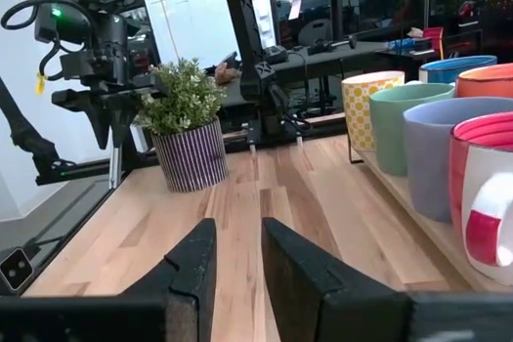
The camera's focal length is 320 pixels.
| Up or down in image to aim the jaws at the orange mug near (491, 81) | up |
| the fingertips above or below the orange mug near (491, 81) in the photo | below |
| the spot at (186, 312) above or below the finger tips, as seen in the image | below |
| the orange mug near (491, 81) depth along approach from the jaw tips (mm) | 241 |
